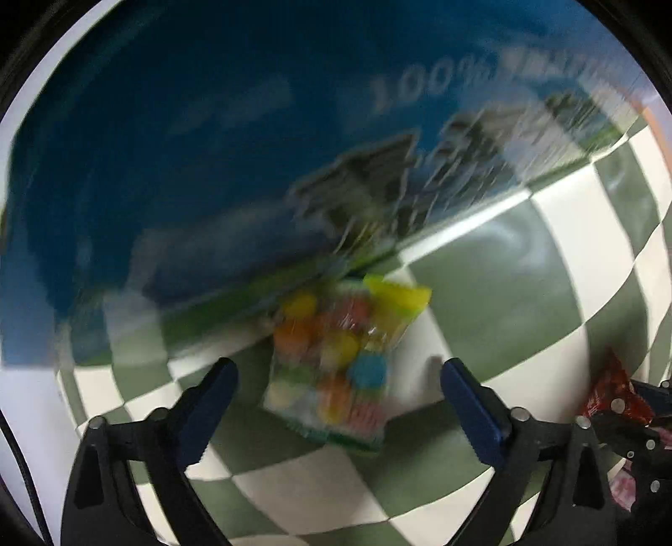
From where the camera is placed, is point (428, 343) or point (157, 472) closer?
point (157, 472)

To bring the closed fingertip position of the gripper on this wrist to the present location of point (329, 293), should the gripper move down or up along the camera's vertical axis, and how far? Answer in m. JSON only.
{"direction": "up", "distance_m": 0.032}

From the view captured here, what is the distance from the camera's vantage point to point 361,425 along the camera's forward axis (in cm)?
11.1

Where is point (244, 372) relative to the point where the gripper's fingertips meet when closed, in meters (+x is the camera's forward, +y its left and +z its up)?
(0.007, 0.056, -0.015)

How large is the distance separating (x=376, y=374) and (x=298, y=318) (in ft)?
0.146

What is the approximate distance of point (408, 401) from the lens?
0.417 ft

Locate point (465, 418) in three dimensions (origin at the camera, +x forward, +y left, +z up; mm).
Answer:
(83, -49, -51)

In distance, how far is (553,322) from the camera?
0.346 ft

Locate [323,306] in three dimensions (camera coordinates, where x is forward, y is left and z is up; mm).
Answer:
(118, 8, -9)

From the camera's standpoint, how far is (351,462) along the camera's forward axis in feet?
0.431

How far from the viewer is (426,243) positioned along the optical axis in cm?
12.1

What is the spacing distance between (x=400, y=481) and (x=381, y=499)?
0.021 meters

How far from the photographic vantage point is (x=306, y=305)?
11.9cm

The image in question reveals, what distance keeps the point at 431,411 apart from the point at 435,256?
84mm

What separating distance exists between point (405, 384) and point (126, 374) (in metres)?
0.213

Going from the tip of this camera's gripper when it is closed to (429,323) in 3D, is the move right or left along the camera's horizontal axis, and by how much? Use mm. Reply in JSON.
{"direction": "right", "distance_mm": 45}

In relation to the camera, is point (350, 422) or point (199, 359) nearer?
point (350, 422)

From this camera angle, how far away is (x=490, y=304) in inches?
4.51

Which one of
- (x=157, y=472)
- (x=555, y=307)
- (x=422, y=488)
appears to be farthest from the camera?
(x=422, y=488)

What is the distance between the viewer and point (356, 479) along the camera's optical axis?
0.429ft

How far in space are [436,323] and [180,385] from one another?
16.5 centimetres

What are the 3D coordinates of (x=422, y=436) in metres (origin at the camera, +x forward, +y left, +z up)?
(0.127, -0.048, -0.087)

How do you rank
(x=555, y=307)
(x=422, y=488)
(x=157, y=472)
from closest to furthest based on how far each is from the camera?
(x=157, y=472) → (x=555, y=307) → (x=422, y=488)

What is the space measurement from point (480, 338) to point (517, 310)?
2.6 cm

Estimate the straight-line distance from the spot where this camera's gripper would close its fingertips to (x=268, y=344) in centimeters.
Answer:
4.1

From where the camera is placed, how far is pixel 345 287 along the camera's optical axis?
4.70 inches
